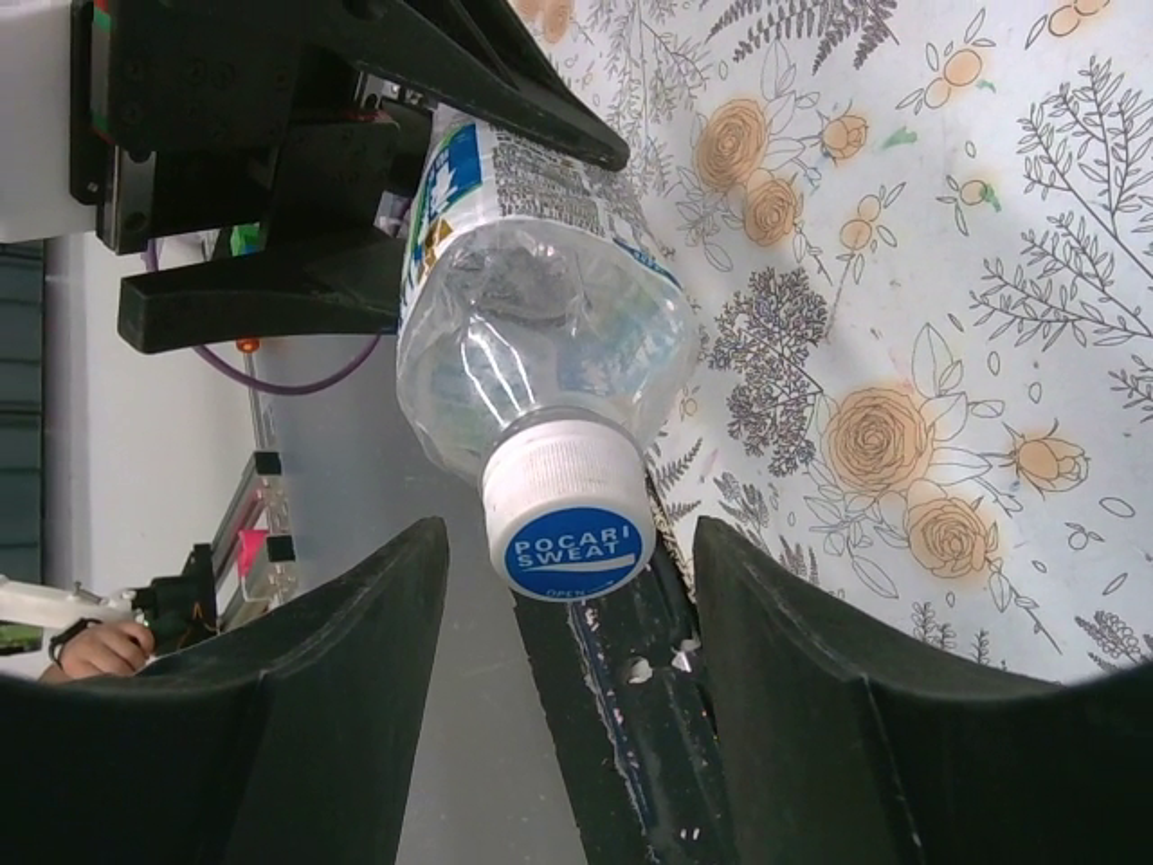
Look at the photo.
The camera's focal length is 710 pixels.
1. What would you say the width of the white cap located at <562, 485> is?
2.8 centimetres.
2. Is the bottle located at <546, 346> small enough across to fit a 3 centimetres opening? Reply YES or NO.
NO.
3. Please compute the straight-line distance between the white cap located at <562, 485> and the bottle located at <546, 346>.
3.6 centimetres.
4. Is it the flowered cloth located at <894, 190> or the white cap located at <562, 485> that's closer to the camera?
The white cap.
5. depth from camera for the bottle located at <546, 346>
14.3 centimetres.
